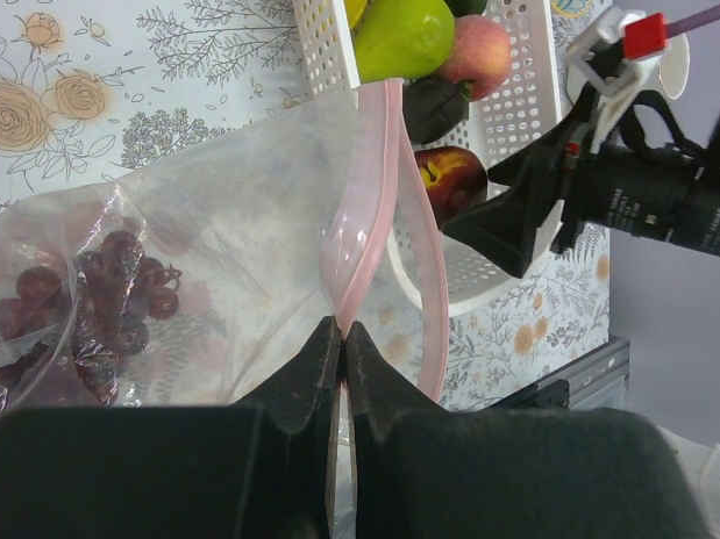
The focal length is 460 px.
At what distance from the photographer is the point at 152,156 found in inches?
11.97

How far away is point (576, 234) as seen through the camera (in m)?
0.332

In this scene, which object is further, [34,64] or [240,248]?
[240,248]

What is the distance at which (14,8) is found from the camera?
0.831 feet

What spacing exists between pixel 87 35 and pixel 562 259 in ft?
1.917

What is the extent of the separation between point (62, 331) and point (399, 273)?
0.222 m

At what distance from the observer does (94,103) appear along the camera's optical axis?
280mm

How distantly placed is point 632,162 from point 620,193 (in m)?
0.021

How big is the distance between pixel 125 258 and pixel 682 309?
0.766 m

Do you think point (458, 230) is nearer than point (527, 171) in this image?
No

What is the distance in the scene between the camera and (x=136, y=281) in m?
0.297

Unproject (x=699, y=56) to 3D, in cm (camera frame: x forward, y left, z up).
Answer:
(62.4, -45.8, 28.8)

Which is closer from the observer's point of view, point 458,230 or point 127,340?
point 127,340

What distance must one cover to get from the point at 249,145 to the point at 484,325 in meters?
0.343

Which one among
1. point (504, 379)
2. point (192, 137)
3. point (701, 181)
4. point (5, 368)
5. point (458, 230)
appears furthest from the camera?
point (504, 379)

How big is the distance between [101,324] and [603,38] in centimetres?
34.6

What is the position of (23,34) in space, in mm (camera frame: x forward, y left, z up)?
(256, 194, 136)

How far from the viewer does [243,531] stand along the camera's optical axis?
2.8 centimetres

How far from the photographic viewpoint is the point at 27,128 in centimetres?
26.1

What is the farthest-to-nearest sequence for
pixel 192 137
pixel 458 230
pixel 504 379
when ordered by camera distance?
pixel 504 379, pixel 458 230, pixel 192 137

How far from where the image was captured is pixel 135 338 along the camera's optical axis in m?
0.300

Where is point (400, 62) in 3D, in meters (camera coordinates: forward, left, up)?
(0.365, -0.032, 0.166)

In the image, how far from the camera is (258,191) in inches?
13.57
